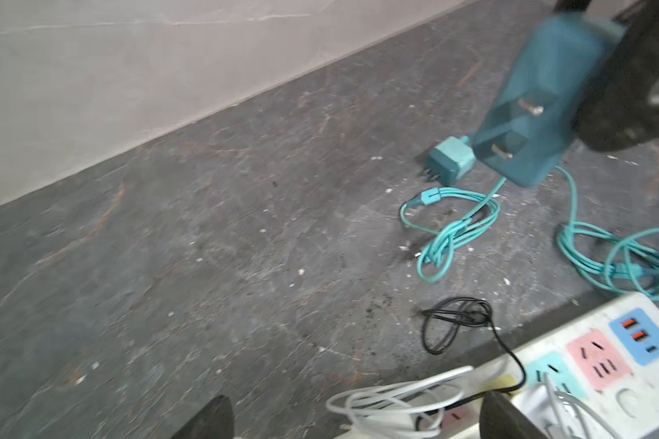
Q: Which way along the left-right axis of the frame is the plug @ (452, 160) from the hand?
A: right
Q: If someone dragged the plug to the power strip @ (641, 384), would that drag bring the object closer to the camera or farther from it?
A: closer
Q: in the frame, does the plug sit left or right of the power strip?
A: left
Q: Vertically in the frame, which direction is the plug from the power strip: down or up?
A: up
